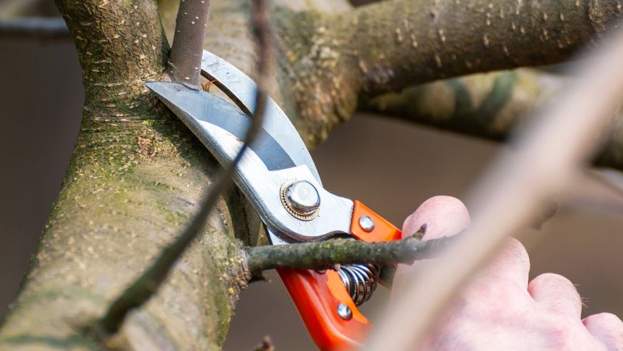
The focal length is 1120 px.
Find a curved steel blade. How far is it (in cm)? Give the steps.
Location: (254, 164)
Edge pixels: (150, 82), (333, 234)
Apparent size = √((333 - 150)² + (234 - 82)²) = 238 px
Actual size ≈ 7.8 cm
Depth = focal length · actual size / apparent size = 1120 · 7.8 / 238 = 36.7 cm
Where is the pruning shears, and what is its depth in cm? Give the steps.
Location: (284, 197)
Edge pixels: (202, 59), (367, 327)
Apparent size = √((367 - 202)² + (327 - 59)²) = 315 px
Actual size ≈ 10.4 cm
Depth = focal length · actual size / apparent size = 1120 · 10.4 / 315 = 37.0 cm
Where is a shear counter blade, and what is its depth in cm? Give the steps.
Location: (248, 105)
Edge pixels: (203, 52), (322, 183)
Apparent size = √((322 - 203)² + (183 - 52)²) = 177 px
Actual size ≈ 6.1 cm
Depth = focal length · actual size / apparent size = 1120 · 6.1 / 177 = 38.6 cm
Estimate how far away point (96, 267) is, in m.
0.316
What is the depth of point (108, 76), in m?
0.368
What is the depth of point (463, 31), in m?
0.432
